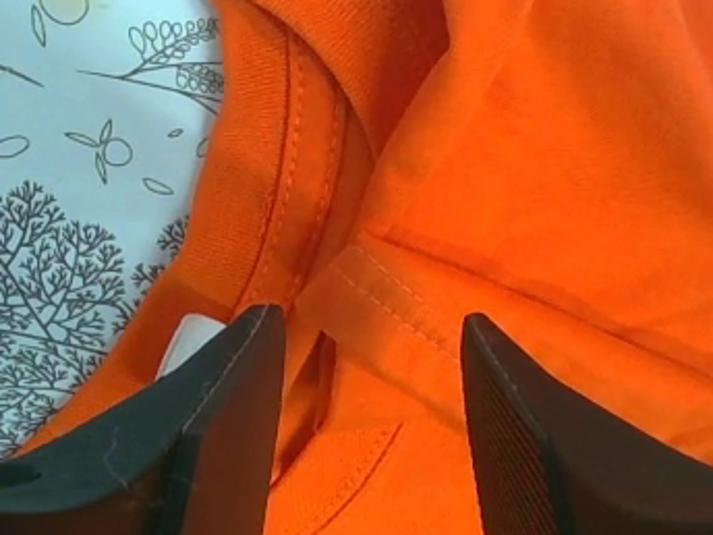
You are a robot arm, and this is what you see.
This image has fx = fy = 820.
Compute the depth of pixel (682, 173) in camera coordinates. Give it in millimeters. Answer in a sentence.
Measured from the camera, pixel (682, 173) is 189 millimeters away.
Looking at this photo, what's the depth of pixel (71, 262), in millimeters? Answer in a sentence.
The camera is separated from pixel (71, 262) by 170 millimeters.
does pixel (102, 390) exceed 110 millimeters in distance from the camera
Yes
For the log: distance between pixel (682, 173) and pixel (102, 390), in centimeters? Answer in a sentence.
Measured point to point, pixel (682, 173) and pixel (102, 390) are 14.1 centimeters apart.
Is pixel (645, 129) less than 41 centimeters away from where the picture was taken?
Yes
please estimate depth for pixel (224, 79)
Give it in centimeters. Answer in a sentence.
From the lens, pixel (224, 79) is about 16.1 centimeters away.
